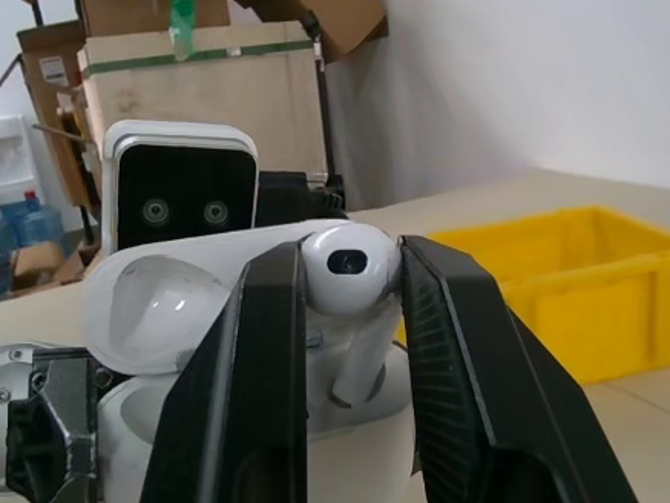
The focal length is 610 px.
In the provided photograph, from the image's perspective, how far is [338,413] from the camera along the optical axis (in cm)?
10.6

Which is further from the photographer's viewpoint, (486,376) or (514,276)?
(514,276)

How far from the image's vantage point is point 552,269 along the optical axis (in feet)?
1.581

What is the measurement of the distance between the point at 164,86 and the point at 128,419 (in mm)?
923

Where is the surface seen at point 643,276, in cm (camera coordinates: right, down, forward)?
(18.6, 1.5, 37.0)

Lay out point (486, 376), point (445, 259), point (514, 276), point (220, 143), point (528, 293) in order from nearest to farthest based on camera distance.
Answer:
point (486, 376) → point (445, 259) → point (220, 143) → point (528, 293) → point (514, 276)

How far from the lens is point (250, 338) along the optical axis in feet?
0.225

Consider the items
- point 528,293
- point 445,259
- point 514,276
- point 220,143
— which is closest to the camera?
point 445,259

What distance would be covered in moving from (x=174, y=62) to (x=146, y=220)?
862 millimetres

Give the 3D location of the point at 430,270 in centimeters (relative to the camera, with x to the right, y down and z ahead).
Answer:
(1.3, 0.3, 8.4)

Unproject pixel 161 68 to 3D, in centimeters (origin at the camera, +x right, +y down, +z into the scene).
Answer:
(-27.9, -29.6, 95.5)

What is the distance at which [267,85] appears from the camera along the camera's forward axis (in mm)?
1060

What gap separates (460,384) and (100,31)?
1.004 m

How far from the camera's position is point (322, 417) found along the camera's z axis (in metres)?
0.106

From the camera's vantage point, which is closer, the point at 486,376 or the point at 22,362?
the point at 486,376

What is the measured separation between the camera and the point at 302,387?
6.4cm

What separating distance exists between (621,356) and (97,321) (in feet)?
1.154

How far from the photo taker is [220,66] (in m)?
1.004

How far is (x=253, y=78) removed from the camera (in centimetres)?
104.4

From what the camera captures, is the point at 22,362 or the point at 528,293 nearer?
the point at 22,362

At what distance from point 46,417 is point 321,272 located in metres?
0.104

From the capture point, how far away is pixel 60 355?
18.0cm

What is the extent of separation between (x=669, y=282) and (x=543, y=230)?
115mm
